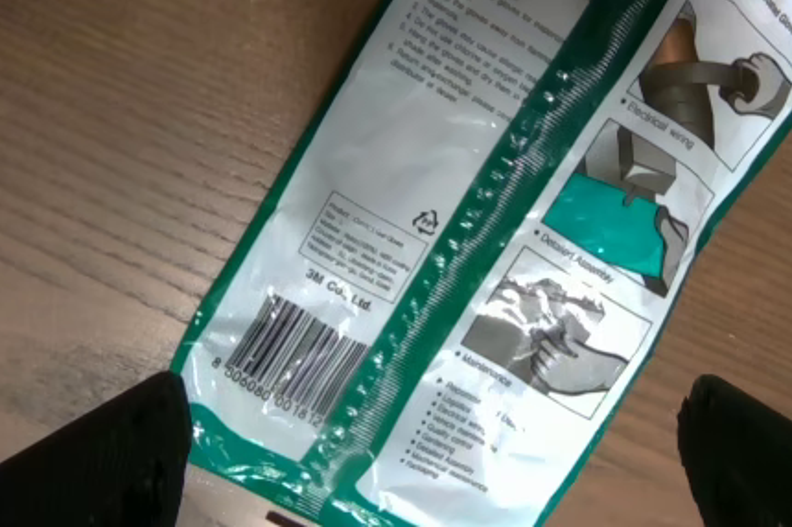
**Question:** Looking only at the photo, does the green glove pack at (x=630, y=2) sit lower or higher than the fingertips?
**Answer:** In the photo, the green glove pack at (x=630, y=2) appears higher than the fingertips.

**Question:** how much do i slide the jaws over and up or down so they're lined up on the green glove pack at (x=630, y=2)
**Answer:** You'd go 0.060 metres right and 0.046 metres up.

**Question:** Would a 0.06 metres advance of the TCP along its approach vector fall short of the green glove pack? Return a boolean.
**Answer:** true

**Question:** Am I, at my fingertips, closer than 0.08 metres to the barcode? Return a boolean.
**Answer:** false

